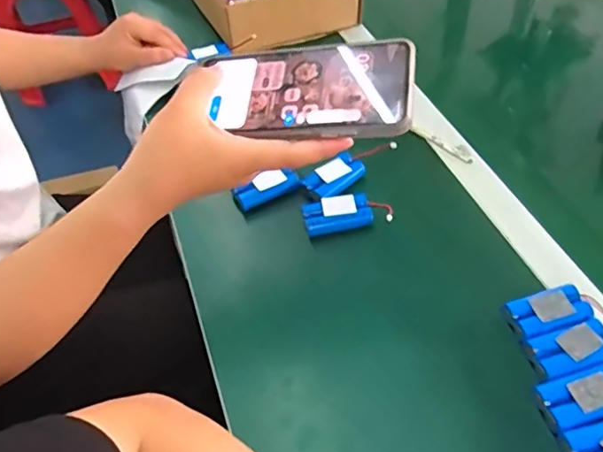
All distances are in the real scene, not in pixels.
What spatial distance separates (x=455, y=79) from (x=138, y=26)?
919 millimetres

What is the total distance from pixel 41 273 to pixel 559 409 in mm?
388

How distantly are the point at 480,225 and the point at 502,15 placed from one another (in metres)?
0.916

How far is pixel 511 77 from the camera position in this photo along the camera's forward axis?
1.302m

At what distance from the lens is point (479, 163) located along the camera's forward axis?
0.572 metres

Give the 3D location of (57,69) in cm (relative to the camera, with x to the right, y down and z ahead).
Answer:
(-34.3, -22.0, 75.8)

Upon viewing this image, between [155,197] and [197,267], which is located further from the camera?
[197,267]

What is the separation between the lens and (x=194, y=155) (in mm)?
361

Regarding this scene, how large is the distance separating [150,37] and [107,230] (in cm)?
44.4

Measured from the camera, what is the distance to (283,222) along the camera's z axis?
1.771ft

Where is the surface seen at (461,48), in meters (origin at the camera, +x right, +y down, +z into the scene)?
(0.413, -0.456, 1.323)

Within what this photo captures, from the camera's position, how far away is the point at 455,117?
144.0 cm

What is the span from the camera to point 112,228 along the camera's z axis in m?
0.380

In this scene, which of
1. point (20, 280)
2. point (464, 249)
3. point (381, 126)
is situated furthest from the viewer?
point (464, 249)

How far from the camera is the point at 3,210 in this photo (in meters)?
0.533

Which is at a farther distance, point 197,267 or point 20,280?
point 197,267

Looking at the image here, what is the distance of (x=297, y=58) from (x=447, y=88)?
1.117 metres

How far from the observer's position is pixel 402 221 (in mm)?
530

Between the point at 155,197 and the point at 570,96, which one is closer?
the point at 155,197

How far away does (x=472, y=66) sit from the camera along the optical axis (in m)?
1.320

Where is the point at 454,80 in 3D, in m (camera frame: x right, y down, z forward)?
(0.413, -0.389, 1.381)

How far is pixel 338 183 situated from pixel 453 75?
97.7 cm

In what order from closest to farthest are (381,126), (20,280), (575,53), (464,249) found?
(381,126) → (20,280) → (464,249) → (575,53)
